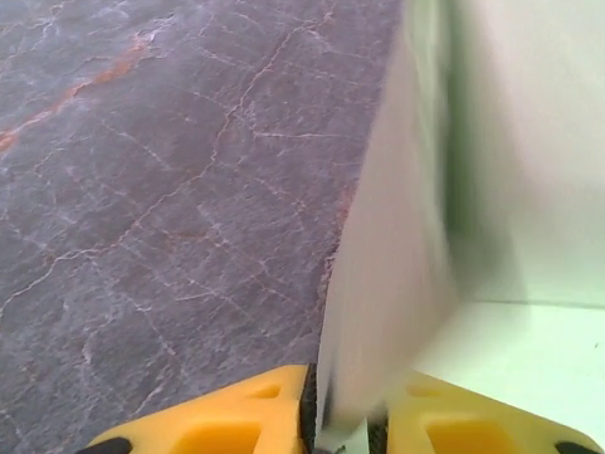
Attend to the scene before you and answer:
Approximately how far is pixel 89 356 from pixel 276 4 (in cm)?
14.6

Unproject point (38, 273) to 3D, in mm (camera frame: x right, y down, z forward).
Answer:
(-71, 12, 138)

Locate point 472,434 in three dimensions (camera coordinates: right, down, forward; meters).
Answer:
(0.024, 0.030, 0.070)

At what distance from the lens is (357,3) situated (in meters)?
0.20

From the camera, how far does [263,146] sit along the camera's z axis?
0.533 ft

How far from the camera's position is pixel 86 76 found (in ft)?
0.56

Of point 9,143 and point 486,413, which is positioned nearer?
point 486,413

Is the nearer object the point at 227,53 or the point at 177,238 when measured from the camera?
the point at 177,238

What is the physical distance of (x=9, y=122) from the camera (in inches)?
6.34

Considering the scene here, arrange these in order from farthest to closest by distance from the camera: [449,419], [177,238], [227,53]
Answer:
[227,53]
[177,238]
[449,419]

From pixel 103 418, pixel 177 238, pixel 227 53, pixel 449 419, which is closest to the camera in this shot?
pixel 449 419

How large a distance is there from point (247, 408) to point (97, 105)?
12.9 cm

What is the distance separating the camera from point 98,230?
145mm

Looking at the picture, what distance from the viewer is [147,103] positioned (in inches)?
6.61

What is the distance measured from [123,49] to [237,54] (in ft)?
0.13

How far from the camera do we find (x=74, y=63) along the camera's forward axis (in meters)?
0.17

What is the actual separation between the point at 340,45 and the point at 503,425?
156 millimetres

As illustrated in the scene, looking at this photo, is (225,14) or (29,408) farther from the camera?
(225,14)

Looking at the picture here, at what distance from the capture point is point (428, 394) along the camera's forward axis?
7.6cm

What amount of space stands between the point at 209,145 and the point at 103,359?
71mm

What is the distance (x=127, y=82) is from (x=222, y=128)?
0.126ft

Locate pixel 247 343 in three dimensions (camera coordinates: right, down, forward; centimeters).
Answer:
(-1.4, 3.0, 13.2)

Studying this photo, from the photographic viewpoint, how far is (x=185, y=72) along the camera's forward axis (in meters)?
0.18
